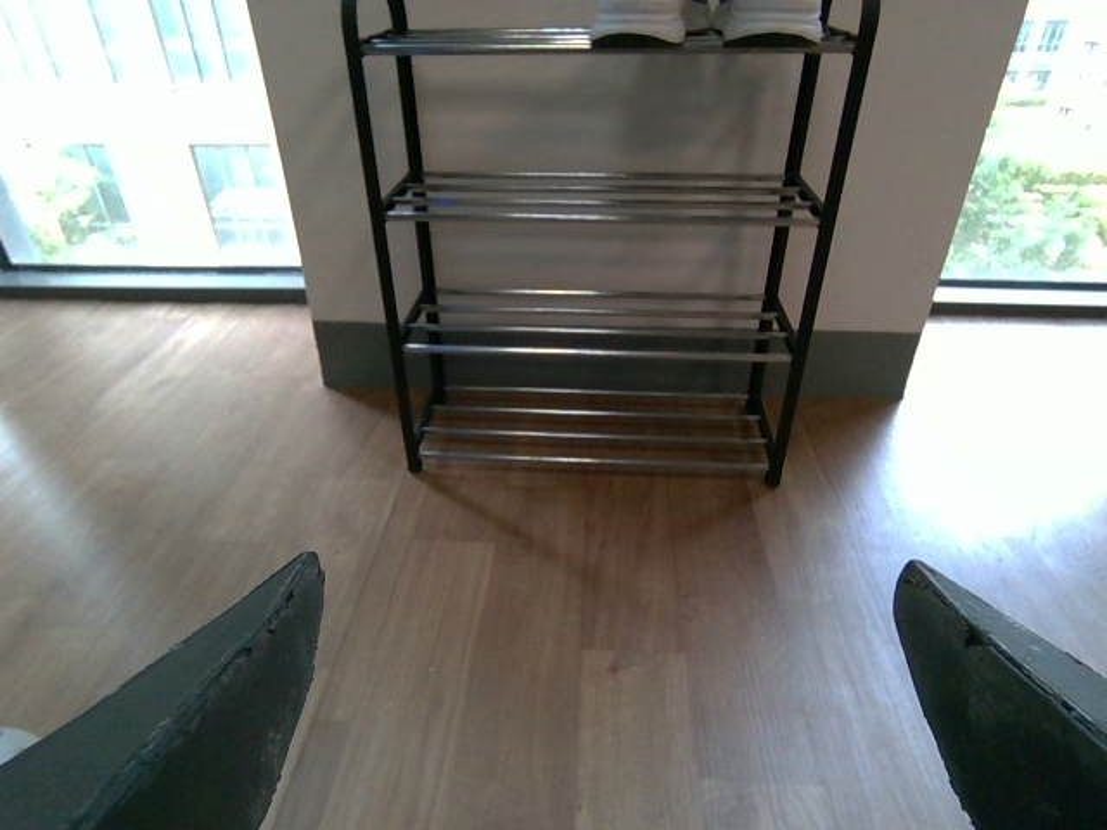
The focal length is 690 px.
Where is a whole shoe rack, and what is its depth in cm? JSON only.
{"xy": [713, 431], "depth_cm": 105.0}
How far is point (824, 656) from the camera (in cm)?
69.7
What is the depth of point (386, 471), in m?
0.96
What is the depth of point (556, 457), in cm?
99.3
